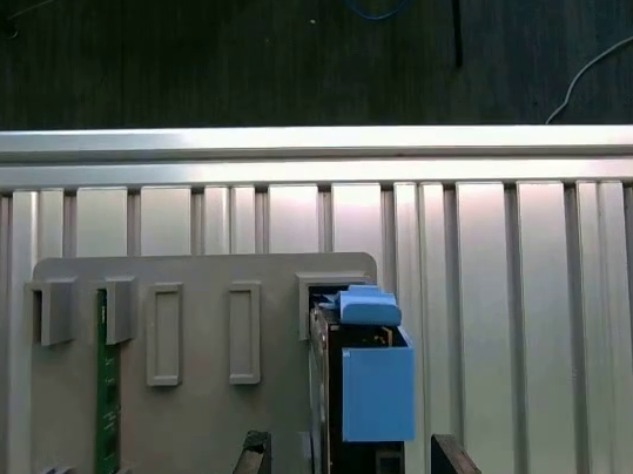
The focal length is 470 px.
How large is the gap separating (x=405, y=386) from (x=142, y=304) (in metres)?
0.192

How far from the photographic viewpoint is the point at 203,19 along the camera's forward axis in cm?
114.1

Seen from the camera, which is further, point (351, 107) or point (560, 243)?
point (351, 107)

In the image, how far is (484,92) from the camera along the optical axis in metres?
1.150

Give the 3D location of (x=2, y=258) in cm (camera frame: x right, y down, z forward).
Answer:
(-19.3, 1.3, 28.5)

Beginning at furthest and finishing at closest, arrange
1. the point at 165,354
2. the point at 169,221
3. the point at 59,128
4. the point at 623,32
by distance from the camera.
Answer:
1. the point at 623,32
2. the point at 59,128
3. the point at 169,221
4. the point at 165,354

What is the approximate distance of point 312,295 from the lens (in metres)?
0.259

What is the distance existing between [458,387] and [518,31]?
115.9 cm

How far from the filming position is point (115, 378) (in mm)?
266

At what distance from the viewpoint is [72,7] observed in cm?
113.8

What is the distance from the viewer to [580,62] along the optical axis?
3.844ft

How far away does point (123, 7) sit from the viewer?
1139mm

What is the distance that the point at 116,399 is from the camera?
0.872ft

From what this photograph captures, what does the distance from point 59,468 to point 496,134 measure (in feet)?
1.097

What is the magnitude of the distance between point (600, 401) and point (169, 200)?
0.298 meters

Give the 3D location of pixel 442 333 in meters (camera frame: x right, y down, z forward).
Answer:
(0.078, 0.060, 0.287)

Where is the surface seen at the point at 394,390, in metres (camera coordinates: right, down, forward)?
(0.022, 0.043, 0.128)

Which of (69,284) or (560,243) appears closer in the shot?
(69,284)

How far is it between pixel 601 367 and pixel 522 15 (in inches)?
45.28

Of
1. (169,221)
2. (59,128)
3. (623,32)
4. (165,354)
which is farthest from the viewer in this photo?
(623,32)

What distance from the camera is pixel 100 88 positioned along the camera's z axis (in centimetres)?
112.0

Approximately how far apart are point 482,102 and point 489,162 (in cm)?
94.5

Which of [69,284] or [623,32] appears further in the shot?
[623,32]
